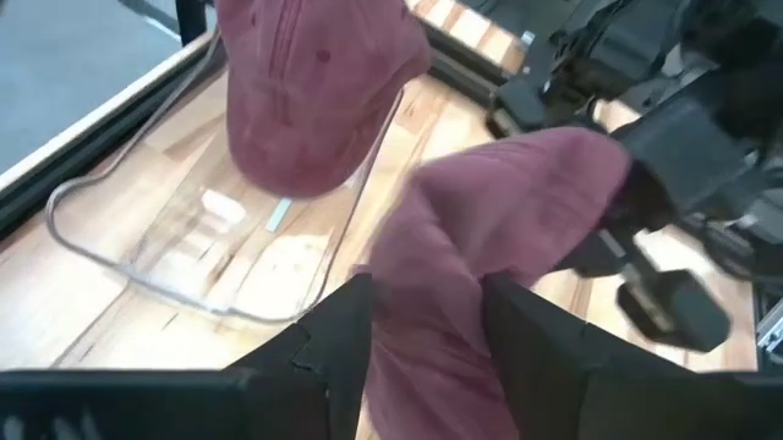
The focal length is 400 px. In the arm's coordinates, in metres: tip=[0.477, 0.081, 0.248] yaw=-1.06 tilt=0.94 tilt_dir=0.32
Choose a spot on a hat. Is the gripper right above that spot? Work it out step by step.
Hat: pixel (327, 56)
Spot straight below the gripper: (430, 293)
Gap right in the picture ≈ -0.039 m
Gap up in the picture ≈ 0.205 m
Picture right, in the arm's axes = (cos(yaw), sin(yaw)) = (cos(-1.06), sin(-1.06)) = (0.489, -0.872)
Picture up, in the arm's axes = (-sin(yaw), cos(yaw)) = (0.872, 0.489)
Move = gap right × picture right + gap up × picture up = -0.039 × (0.489, -0.872) + 0.205 × (0.872, 0.489) = (0.160, 0.134) m
Target = tip + move = (0.477, 0.081) + (0.160, 0.134) = (0.637, 0.215) m
Length of the move = √(0.160² + 0.134²) = 0.209 m
Lined up (within 0.02 m)? 0.209 ≥ 0.02, so no
